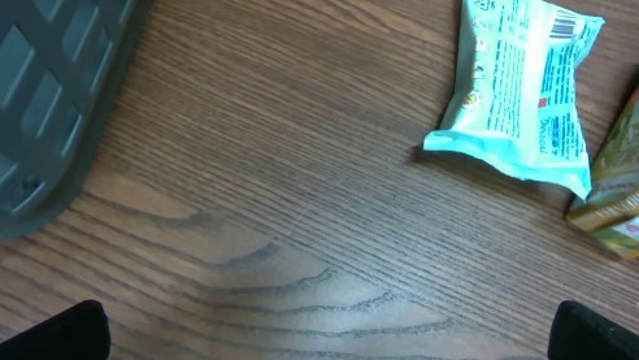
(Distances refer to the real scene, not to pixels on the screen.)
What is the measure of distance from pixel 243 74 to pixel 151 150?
6.5 centimetres

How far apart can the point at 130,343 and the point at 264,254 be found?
2.79 inches

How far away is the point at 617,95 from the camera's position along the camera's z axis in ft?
0.85

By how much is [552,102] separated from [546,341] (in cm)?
16.7

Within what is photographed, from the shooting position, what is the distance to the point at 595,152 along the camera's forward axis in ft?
0.80

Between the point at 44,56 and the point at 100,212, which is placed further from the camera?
the point at 100,212

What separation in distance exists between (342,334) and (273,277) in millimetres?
42

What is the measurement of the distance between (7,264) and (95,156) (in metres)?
0.06

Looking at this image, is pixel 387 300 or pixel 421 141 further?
pixel 421 141

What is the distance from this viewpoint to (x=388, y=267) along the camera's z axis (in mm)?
210

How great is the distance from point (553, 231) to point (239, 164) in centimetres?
17.1

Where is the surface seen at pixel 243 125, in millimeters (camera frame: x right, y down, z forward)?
(-41, -30, 228)

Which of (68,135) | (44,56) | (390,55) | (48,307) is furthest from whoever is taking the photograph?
(390,55)

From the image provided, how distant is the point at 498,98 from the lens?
0.705 ft

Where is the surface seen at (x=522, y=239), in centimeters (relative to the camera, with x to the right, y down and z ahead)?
(10.7, 3.1, 22.1)

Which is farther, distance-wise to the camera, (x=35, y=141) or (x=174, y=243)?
(x=174, y=243)

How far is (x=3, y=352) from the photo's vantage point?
0.228ft

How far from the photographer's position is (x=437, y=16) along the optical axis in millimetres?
265

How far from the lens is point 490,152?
209 mm

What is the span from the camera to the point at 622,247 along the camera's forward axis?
0.697 ft

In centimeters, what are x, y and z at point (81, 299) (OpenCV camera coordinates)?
(-10.9, 5.5, 19.3)

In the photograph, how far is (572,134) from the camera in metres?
0.21

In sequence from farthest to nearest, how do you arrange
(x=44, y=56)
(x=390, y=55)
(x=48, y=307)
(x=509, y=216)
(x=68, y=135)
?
(x=390, y=55)
(x=509, y=216)
(x=48, y=307)
(x=68, y=135)
(x=44, y=56)
